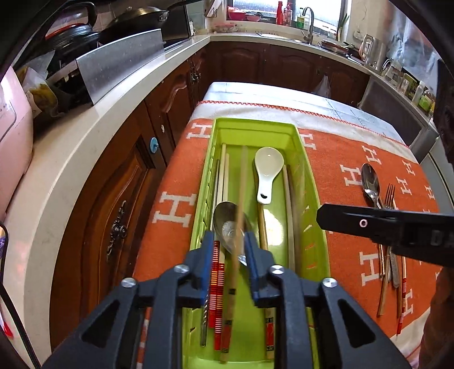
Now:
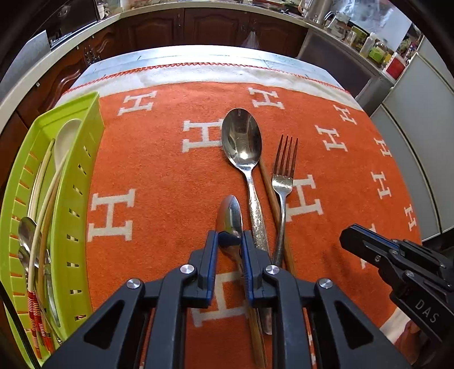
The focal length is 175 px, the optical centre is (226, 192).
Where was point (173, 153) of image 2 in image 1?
[342, 185]
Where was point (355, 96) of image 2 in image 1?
[410, 147]
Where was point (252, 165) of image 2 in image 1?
[376, 199]
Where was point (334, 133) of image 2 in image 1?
[404, 182]
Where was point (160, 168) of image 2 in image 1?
[338, 193]
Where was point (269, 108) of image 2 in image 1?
[375, 163]
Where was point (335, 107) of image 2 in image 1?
[403, 162]
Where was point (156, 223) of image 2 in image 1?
hidden
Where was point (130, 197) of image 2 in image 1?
hidden
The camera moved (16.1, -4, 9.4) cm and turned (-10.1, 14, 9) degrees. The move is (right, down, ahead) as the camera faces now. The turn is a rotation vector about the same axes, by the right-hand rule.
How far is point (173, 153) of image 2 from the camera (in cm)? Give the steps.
Match in image 1: (342, 185)
Lens distortion: too large to triangulate
Depth ≈ 15.8 cm
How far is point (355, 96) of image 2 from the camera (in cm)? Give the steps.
Match in image 1: (410, 147)
Lens distortion: too large to triangulate
Depth ≈ 53.2 cm
